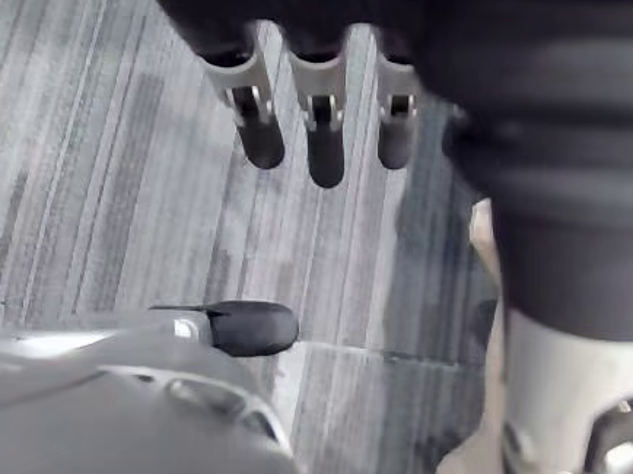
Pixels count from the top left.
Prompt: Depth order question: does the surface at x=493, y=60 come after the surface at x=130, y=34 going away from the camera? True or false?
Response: false

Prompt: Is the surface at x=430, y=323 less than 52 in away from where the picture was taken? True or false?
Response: true

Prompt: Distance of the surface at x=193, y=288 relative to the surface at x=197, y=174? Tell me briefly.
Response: approx 5.9 in

